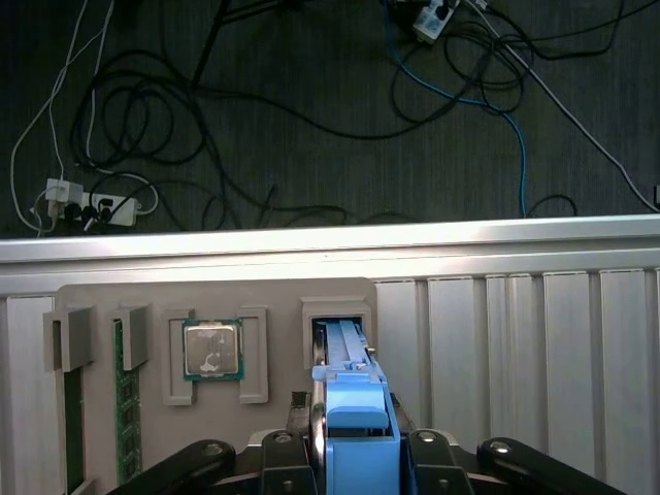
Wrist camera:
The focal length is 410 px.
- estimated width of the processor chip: 3.5 centimeters
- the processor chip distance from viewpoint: 24.9 centimeters
